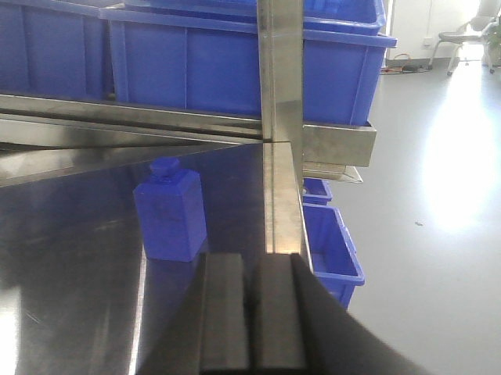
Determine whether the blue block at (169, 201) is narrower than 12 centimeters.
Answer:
Yes.
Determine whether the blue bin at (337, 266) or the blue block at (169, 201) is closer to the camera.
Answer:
The blue block.
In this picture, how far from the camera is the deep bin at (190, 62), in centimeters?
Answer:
62.8 centimeters.
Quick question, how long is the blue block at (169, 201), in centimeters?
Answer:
9.1 centimeters.
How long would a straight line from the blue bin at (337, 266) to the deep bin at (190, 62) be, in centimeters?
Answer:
73.4 centimeters.
